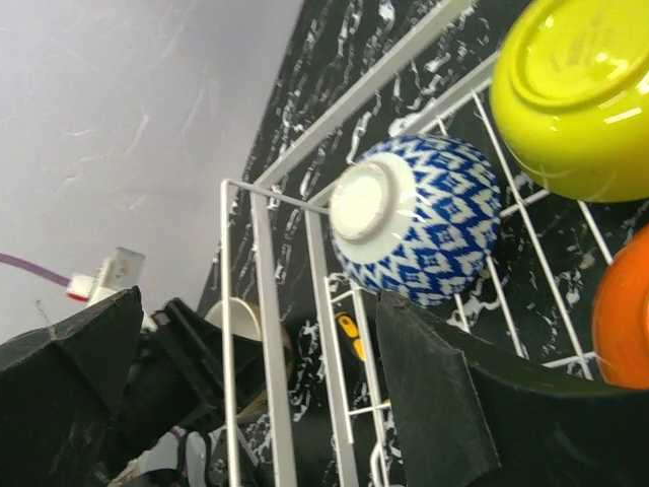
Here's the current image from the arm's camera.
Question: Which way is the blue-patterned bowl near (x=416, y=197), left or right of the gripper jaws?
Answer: right

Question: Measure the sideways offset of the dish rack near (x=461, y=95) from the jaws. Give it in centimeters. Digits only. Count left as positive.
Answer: -12.8

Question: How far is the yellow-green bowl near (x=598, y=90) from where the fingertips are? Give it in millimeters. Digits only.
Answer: 156

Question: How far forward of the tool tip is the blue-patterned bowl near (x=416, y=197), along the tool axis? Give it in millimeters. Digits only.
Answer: 94

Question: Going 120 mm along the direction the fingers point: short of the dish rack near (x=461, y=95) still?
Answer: yes

